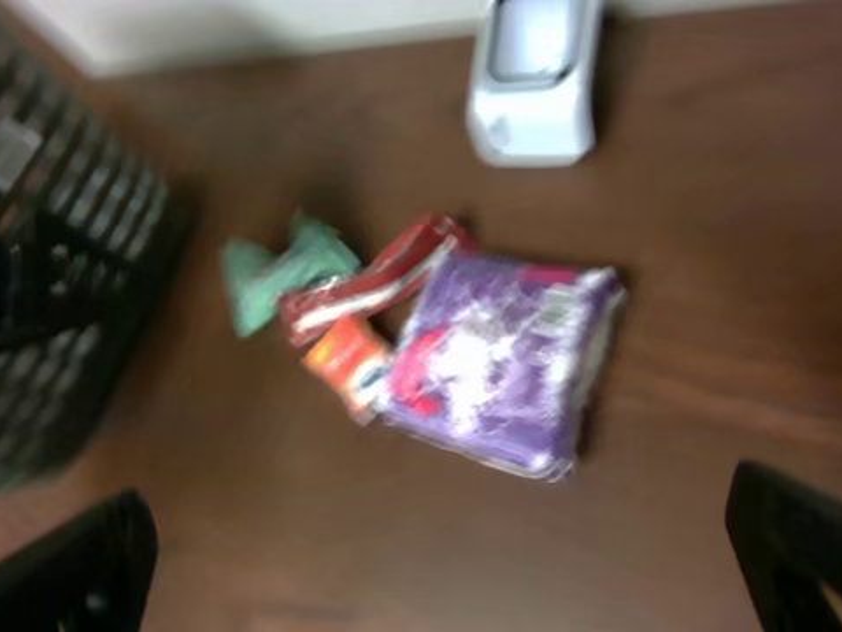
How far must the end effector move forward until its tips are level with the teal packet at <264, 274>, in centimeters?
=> That'd be 38.5 centimeters.
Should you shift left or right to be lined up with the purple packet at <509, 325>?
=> The purple packet at <509, 325>? right.
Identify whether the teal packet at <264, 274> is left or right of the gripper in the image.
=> Hmm, left.
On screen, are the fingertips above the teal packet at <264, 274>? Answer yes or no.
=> No.
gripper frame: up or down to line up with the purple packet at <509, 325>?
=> Move the gripper down.
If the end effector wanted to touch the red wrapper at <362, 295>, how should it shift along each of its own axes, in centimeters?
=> Move 5.2 centimeters left, 10.3 centimeters down and 34.3 centimeters forward.
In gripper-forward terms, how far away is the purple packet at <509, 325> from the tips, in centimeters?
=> 24.3 centimeters in the pointing direction.
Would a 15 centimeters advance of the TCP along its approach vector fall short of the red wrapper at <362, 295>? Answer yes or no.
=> yes
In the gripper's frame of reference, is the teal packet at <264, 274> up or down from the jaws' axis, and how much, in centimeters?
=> The gripper should go 10.1 centimeters down.
